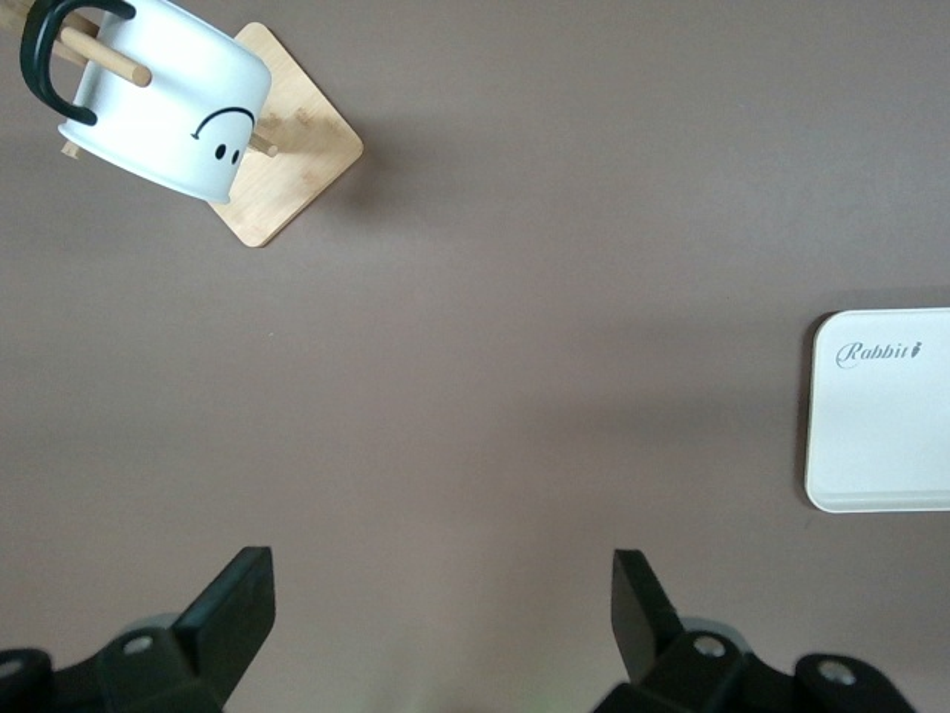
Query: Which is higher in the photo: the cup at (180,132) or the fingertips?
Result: The cup at (180,132) is higher in the photo.
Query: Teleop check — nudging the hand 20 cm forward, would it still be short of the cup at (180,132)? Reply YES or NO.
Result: NO.
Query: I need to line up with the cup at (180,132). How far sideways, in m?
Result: Roughly 0.154 m to the left for the cup at (180,132).
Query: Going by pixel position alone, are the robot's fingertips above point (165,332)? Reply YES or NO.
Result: NO.
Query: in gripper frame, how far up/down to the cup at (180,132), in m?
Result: For the arm to point straight at the cup at (180,132), its up/down shift in the tool frame is 0.174 m up.
